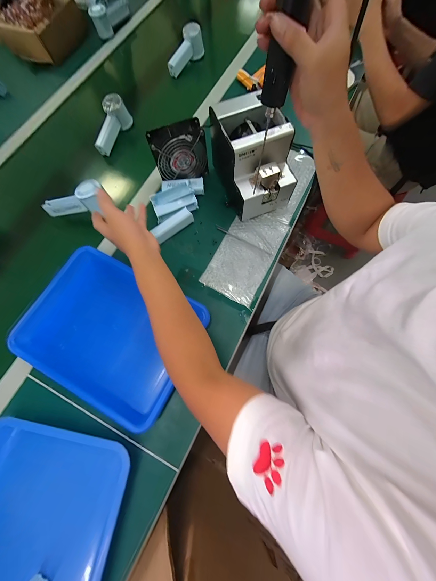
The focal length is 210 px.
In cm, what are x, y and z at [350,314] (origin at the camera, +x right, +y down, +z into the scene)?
(18.9, 3.5, 28.5)

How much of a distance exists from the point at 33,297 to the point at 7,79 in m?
0.74

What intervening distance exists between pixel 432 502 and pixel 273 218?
0.48 meters

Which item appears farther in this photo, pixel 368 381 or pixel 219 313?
pixel 219 313

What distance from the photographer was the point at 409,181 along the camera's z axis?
0.73 meters

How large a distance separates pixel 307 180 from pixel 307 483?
0.58m

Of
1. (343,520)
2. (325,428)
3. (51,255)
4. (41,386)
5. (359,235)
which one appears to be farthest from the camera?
(51,255)

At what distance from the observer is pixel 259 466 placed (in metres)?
0.18

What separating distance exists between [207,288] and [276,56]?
354 mm

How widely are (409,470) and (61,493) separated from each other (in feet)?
2.07

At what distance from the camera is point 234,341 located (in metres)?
0.42

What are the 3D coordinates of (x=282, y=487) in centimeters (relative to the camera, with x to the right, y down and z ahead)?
(5.2, 15.9, 16.4)

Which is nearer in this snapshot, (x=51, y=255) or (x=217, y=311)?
(x=217, y=311)

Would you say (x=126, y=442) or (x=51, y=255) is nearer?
(x=126, y=442)

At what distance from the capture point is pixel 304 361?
297 mm

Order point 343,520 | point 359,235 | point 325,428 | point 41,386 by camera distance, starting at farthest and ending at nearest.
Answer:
point 41,386 → point 359,235 → point 325,428 → point 343,520

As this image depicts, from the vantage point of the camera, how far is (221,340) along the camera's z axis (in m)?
0.42

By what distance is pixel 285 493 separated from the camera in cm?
16.0

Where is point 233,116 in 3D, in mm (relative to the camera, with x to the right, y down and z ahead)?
(32, -336, 394)

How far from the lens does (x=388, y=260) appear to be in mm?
287

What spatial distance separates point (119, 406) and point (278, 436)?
31.0 cm

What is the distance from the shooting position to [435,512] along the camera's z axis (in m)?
0.11

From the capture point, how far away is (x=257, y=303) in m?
0.44
